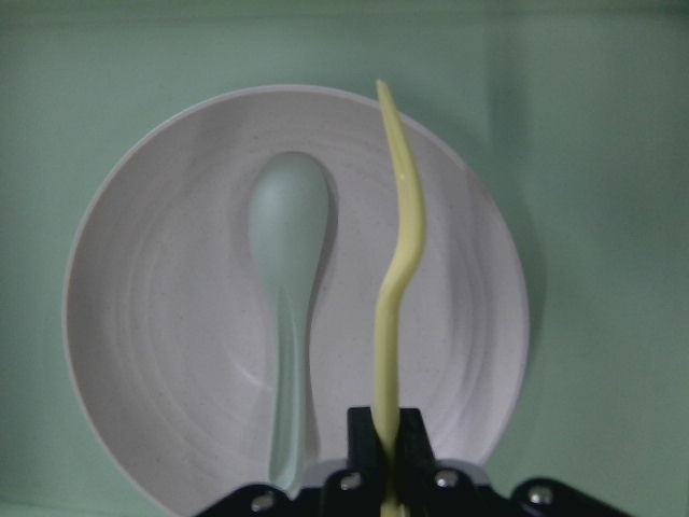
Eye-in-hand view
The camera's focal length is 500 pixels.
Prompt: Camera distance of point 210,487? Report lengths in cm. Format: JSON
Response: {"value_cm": 22.9}

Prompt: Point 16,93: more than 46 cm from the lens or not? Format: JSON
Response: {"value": false}

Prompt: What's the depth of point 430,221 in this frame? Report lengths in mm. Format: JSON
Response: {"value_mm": 218}

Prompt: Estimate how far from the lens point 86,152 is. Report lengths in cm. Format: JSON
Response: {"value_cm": 24.4}

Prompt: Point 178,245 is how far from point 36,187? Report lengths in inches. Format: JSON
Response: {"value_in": 3.2}

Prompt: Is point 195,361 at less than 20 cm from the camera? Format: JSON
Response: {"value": false}

